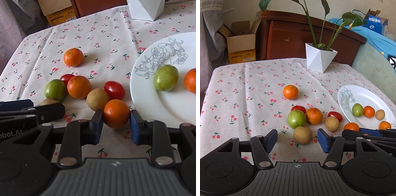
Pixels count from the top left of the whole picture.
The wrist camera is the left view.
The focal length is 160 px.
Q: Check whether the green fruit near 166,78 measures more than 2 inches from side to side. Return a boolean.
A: False
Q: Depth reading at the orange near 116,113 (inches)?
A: Approximately 5.3 inches
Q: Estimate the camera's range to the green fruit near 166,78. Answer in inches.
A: Approximately 6.9 inches
